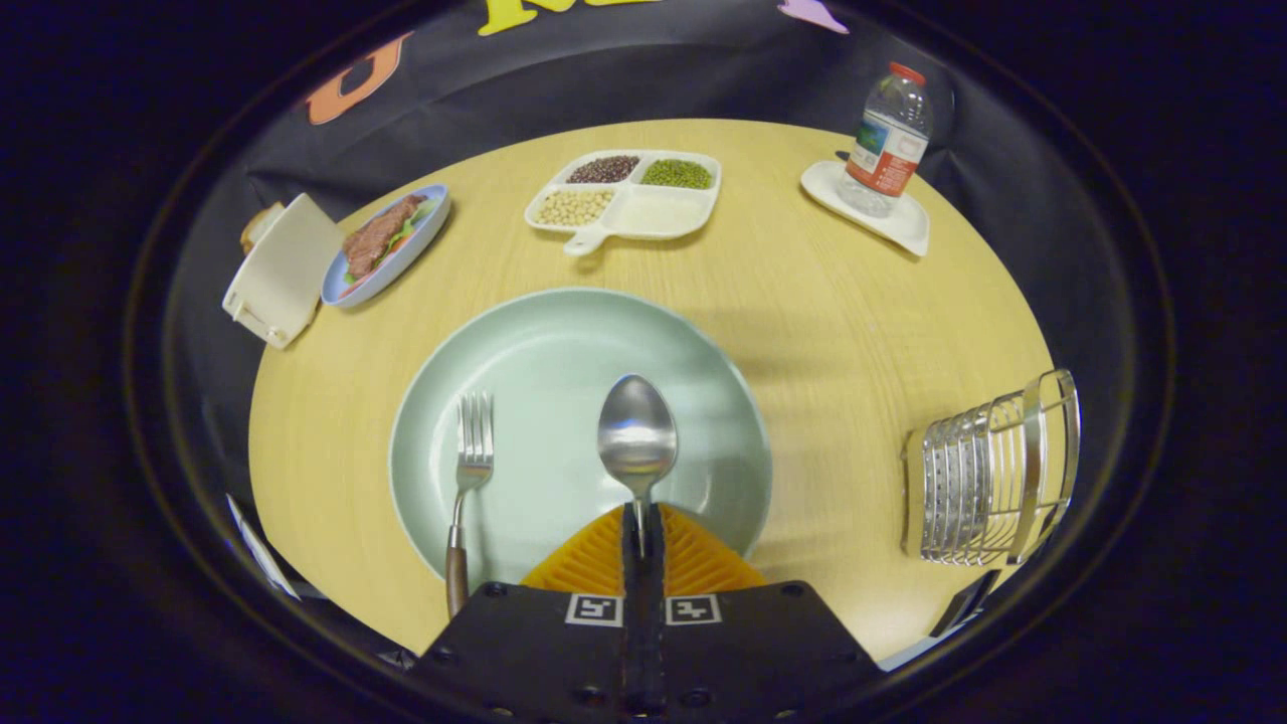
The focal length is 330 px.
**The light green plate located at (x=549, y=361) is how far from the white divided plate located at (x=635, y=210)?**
about 159 millimeters

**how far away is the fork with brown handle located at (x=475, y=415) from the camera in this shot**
about 168 millimeters

